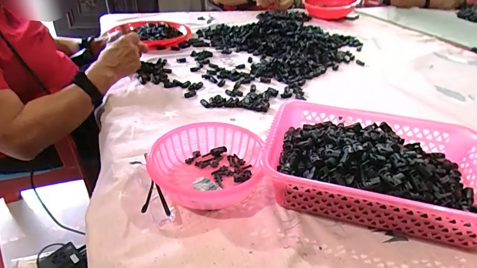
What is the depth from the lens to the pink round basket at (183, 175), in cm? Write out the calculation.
Opposite edges: (145, 165), (262, 165)
Physical span across the line of sight ≈ 17.3 cm
Apparent span = 262 - 145 = 117 px
Focal length ≈ 310 px
Distance from the camera = focal length · physical span / apparent span = 310 · 17.3 / 117 = 45.8 cm
